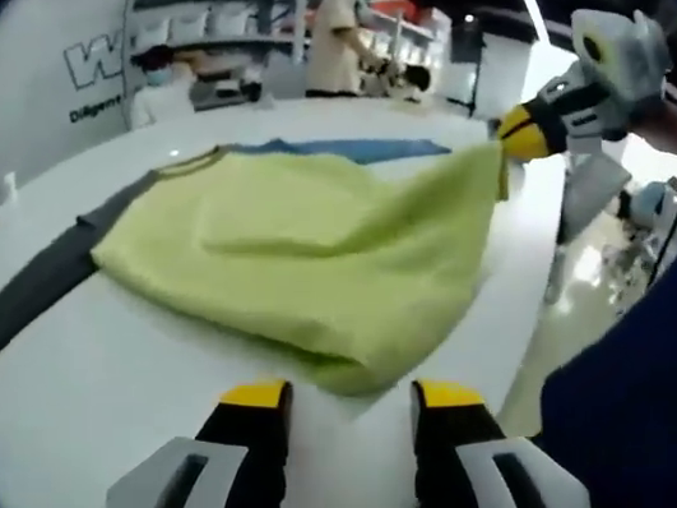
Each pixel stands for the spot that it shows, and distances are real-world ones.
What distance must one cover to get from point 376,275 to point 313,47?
155.1cm

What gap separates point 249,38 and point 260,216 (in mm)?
2376

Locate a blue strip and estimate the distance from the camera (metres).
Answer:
(362,149), 0.452 metres

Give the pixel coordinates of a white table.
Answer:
[82, 378]

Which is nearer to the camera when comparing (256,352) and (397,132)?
(256,352)

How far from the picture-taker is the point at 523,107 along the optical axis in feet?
0.564

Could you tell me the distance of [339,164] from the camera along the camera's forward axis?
1.136ft

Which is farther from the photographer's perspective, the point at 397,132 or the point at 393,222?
the point at 397,132

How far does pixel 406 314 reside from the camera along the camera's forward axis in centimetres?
15.7

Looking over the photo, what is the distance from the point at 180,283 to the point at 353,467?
6.09 inches

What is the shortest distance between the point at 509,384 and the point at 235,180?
335 millimetres

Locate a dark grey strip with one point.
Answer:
(24,295)

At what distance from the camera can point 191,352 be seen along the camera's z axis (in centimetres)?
12.7

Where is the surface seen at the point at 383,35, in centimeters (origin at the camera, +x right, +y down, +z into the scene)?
(55.9, -284.5, 263.4)

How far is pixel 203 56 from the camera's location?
1.908 m

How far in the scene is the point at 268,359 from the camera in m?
0.131

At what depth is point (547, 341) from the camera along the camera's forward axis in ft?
3.185

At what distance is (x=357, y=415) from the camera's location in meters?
0.111

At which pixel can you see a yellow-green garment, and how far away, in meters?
(311, 250), 0.199 meters

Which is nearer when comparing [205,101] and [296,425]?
[296,425]

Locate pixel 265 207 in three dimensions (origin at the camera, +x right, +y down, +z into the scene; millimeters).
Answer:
(-71, -46, 256)
